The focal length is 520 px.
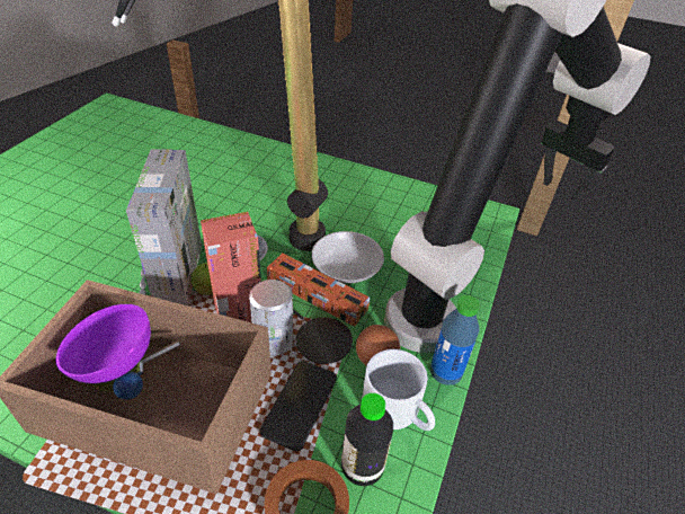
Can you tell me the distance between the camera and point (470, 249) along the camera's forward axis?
762 millimetres

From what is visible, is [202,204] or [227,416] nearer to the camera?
[227,416]

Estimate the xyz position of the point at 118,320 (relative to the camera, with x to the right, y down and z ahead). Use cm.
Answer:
(-33.2, 9.5, 77.6)

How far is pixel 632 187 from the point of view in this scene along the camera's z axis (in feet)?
7.889

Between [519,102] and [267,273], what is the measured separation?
1.764 ft

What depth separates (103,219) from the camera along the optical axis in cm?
110.0

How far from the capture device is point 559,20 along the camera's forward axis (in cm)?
58.6

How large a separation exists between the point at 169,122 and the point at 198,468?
1.008 meters

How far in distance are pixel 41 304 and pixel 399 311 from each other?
2.075 feet

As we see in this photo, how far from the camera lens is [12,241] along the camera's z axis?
1036mm

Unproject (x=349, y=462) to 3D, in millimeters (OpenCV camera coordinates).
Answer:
(10, 273, 695)

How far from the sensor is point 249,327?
0.762 m

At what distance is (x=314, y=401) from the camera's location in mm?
805

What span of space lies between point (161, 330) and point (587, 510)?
3.829ft

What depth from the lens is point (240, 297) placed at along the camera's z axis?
0.867m

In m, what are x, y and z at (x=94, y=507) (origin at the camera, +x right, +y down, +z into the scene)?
(-0.606, 0.611, 1.273)

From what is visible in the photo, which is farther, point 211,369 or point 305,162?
point 305,162

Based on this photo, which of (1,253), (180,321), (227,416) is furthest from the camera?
(1,253)

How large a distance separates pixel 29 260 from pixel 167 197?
395 mm

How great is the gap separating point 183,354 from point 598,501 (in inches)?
45.17

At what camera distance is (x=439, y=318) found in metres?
0.882

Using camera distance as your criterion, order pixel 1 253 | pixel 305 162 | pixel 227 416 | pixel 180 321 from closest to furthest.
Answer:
1. pixel 227 416
2. pixel 180 321
3. pixel 305 162
4. pixel 1 253
